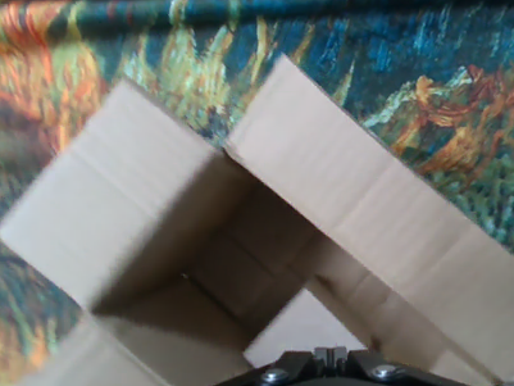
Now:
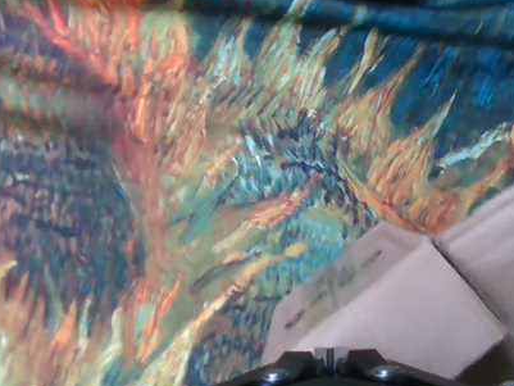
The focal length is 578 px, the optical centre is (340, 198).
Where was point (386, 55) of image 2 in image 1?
[279, 41]
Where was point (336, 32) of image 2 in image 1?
[227, 29]
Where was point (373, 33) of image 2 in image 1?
[261, 22]
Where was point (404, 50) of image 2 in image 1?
[295, 32]
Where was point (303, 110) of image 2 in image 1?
[211, 108]
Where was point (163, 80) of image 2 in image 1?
[79, 105]
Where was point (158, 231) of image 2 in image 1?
hidden
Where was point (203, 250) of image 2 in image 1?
hidden
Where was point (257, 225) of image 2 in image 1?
hidden
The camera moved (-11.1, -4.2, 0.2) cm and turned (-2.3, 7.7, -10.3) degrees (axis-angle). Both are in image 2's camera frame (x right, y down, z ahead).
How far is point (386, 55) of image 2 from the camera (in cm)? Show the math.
Match in image 1: (279, 41)
Lens distortion: small
With the camera's turn undone = (279, 41) rotated by (2.3, -7.7, 10.3) degrees = (231, -3)
Parallax in x = 231 - 386 = -155 px
Pixels from centre = 231 - 340 = -109 px
Depth = (focal length * move right - pixels from centre * move ahead) / parallax = (578 * (-11.1) - (-109) * 0.2) / (-155) = (-6415.8 - (-21.8)) / (-155) = -6394 / (-155) = 41.3 cm
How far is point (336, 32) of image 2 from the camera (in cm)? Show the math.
Match in image 1: (227, 29)
Lens distortion: small
With the camera's turn undone = (227, 29) rotated by (2.3, -7.7, 10.3) degrees = (178, -28)
Parallax in x = 178 - 336 = -158 px
Pixels from centre = 178 - 340 = -162 px
Depth = (focal length * move right - pixels from centre * move ahead) / parallax = (578 * (-11.1) - (-162) * 0.2) / (-158) = (-6415.8 - (-32.4)) / (-158) = -6383.4 / (-158) = 40.4 cm
